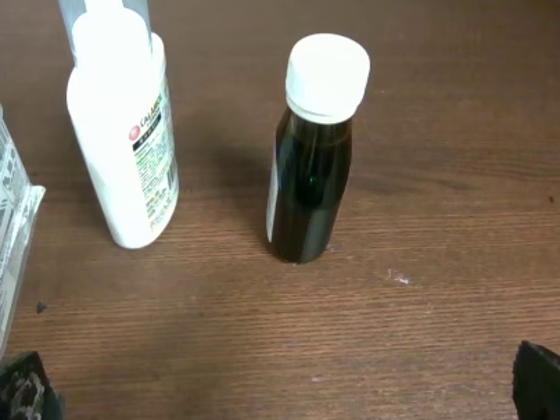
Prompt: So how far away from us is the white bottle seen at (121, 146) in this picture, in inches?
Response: 7.0 in

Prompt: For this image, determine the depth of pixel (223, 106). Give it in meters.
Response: 0.313 m

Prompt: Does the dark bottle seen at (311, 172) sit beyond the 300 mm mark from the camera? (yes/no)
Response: no

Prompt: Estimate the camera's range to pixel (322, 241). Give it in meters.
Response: 0.228 m

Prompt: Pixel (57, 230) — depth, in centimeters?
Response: 23.9 cm

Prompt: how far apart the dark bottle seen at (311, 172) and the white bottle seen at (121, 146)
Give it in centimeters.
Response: 7.8 cm

